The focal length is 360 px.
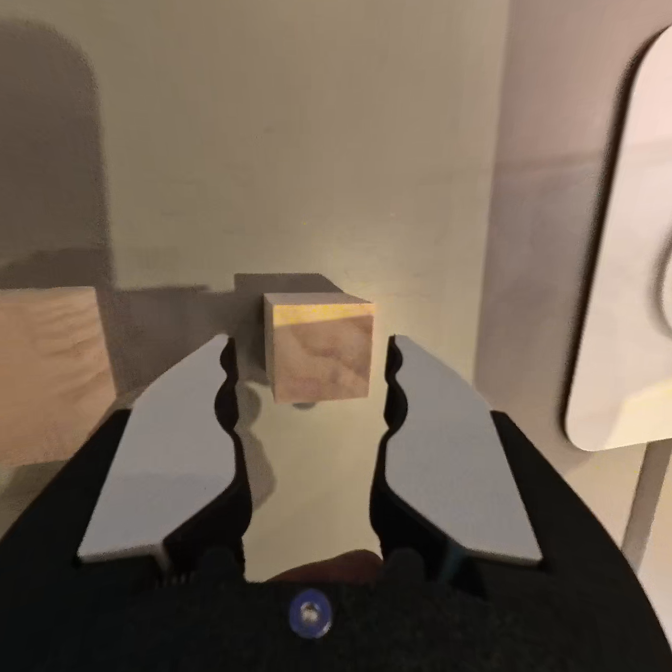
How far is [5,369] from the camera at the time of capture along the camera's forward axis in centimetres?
10.0

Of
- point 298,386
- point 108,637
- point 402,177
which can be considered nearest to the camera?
point 108,637

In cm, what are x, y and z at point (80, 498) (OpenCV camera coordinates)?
(-4.8, 3.1, 6.3)

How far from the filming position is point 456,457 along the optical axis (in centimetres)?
7.7

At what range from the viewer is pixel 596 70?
18.5 centimetres

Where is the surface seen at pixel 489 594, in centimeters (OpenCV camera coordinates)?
(2.3, 4.0, 5.4)

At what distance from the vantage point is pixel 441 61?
0.17 m

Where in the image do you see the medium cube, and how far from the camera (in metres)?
(319,349), 0.137 metres

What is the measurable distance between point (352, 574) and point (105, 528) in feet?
0.35

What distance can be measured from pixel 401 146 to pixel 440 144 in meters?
0.02

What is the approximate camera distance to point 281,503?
191mm

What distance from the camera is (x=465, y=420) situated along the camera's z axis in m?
0.09

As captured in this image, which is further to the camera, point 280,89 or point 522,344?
point 522,344

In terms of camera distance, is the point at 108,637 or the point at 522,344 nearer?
the point at 108,637

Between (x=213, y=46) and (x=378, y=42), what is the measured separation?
0.07 metres

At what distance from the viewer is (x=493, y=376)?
21.0 cm

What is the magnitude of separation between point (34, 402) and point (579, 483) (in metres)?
0.31

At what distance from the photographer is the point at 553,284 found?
0.21 m

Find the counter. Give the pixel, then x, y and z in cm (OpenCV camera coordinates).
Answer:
[257, 122], at (-3.2, -8.4, 15.0)
